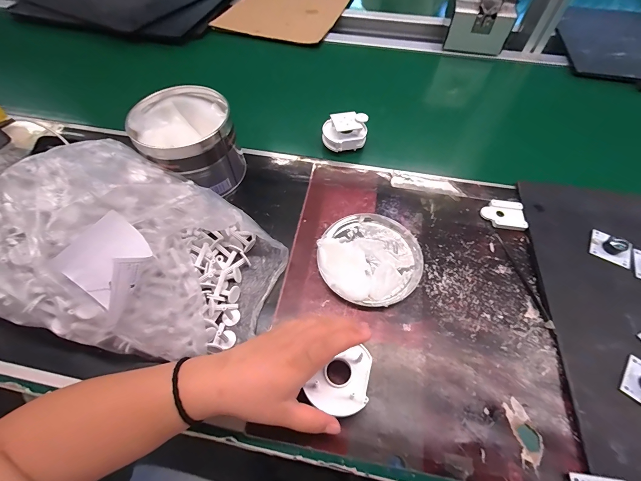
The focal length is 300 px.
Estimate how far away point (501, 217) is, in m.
0.413
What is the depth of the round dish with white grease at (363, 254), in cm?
37.8
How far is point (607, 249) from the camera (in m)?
0.369
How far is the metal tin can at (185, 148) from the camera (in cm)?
42.5
